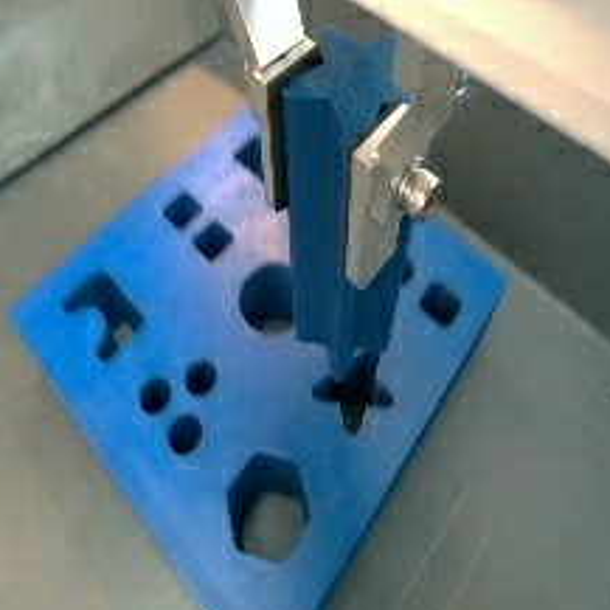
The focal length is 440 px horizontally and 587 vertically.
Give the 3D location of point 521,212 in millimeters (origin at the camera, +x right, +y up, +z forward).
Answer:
(162, 52, 328)

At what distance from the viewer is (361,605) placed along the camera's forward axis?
0.242 meters

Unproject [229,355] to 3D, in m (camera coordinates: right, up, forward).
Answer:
(-0.044, -0.022, 0.257)

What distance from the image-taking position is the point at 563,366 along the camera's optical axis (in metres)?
0.309

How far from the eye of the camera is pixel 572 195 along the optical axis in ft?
0.976

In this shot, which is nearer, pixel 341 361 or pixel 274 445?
pixel 341 361

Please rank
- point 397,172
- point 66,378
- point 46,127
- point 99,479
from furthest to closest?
point 46,127 → point 99,479 → point 66,378 → point 397,172

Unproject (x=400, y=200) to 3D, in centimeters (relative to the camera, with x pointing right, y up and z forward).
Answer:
(2.3, 1.9, 10.7)

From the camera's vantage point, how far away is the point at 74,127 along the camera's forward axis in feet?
1.397

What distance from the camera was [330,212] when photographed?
13.7 cm

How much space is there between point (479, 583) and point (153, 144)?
0.379 meters

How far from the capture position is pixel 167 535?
21.1cm

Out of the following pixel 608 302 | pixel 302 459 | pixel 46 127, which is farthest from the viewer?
pixel 46 127

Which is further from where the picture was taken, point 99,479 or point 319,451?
point 99,479

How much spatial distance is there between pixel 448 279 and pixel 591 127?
8.78 inches

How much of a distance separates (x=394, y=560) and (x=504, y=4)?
235 millimetres

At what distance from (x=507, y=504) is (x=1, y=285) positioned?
1.262 feet

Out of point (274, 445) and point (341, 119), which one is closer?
point (341, 119)

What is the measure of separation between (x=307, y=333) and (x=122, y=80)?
0.381 m

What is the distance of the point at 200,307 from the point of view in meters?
0.273

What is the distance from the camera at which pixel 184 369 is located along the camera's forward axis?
0.253 meters

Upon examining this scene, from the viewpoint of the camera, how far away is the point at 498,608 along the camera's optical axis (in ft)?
0.789

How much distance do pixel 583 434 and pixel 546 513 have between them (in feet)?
0.173
